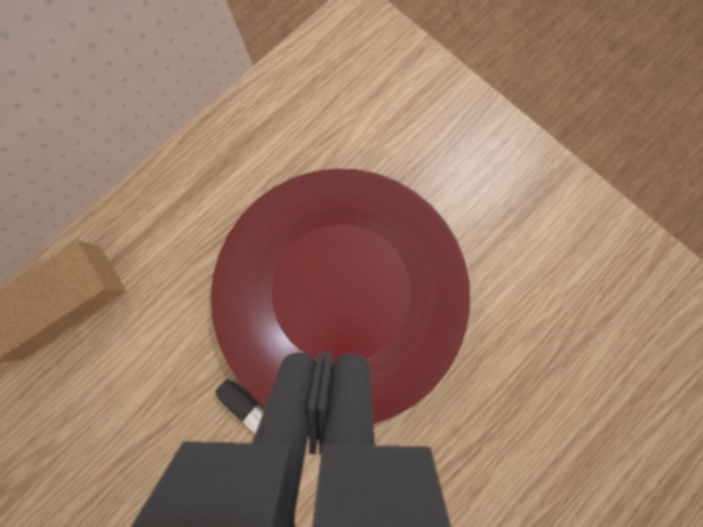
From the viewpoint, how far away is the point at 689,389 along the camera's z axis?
0.732 feet

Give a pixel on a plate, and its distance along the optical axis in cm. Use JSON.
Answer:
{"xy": [342, 284], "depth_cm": 23.4}

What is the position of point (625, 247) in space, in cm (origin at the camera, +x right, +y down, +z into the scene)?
(20.4, -1.2, 23.9)

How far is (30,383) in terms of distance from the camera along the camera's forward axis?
9.05 inches

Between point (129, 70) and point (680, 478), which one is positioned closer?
point (680, 478)

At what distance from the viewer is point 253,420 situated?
0.21 m

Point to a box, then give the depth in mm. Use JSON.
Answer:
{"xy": [54, 298], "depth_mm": 217}

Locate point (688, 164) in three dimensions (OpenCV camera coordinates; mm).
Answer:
(1275, -377, 1216)

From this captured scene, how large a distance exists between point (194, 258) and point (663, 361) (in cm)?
34.6

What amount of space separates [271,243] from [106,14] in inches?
18.77

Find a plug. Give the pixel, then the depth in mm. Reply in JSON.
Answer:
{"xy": [239, 404], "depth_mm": 215}

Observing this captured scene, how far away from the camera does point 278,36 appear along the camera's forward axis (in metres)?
1.33

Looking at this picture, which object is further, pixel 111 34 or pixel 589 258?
pixel 111 34

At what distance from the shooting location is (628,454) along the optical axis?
217 millimetres

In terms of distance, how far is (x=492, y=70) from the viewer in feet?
4.23

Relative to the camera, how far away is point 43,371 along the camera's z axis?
0.23 metres

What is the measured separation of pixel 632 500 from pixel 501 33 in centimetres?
161.4

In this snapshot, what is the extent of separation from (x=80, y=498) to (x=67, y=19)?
1.792 ft

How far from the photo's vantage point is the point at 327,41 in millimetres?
270

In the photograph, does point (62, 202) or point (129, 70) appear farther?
point (62, 202)
